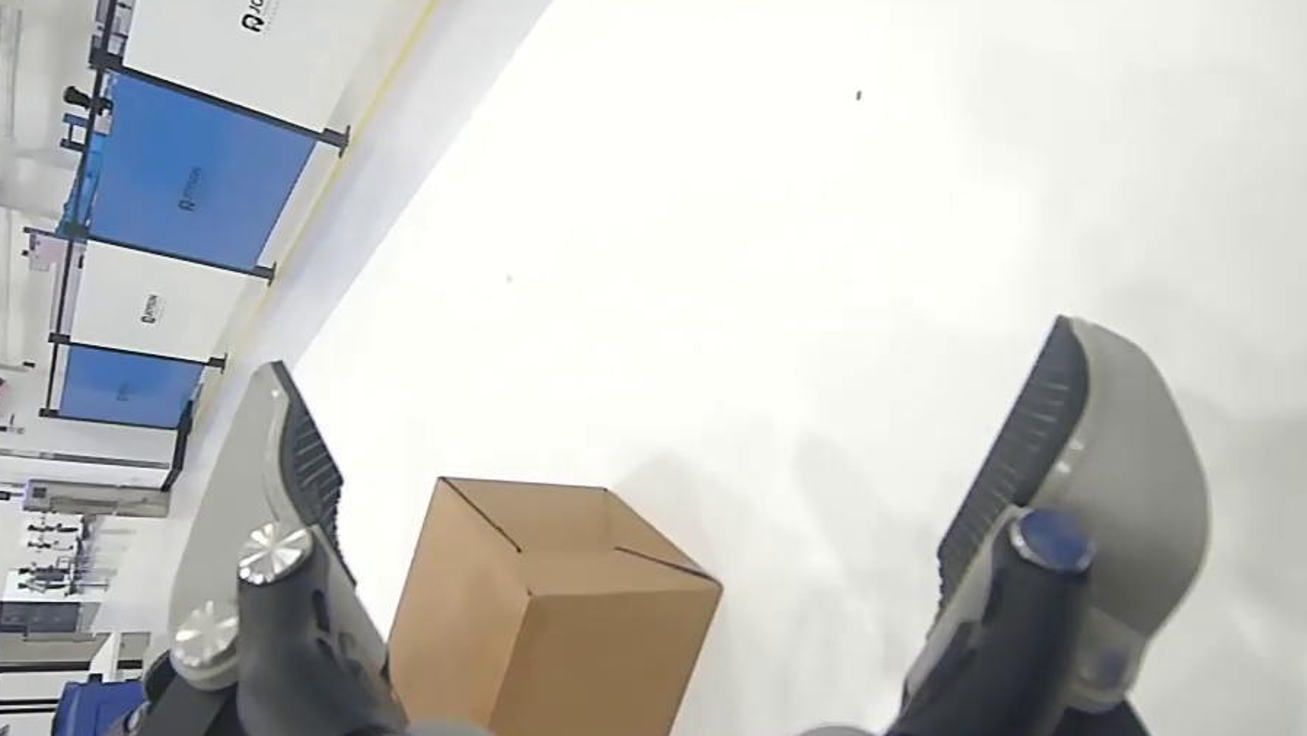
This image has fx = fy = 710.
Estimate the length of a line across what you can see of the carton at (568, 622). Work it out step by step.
Physical size ~ 11.2 cm
Endpoints: (408, 567), (694, 665)
Apparent size = sqrt((694 - 408)**2 + (665 - 567)**2) = 302 px
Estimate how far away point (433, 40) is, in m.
3.226
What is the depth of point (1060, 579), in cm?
7.4
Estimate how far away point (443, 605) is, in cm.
24.8
